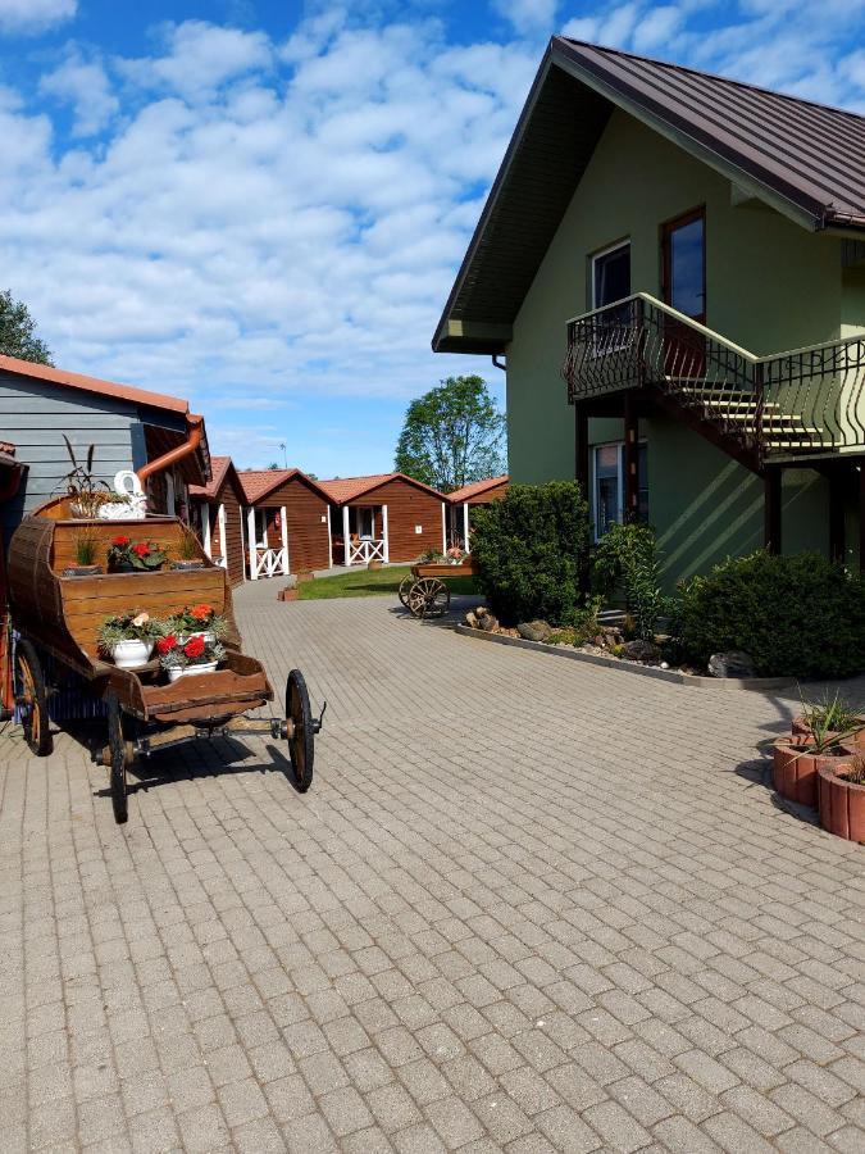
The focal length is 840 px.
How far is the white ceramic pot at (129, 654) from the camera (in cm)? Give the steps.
Opposite edges: (110, 651), (152, 651)
Real size ≈ 30.3 cm
Size in the image = 152 - 110 = 42 px
Distance = focal length × real size / size in the image = 840 × 30.3 / 42 = 606.0 cm
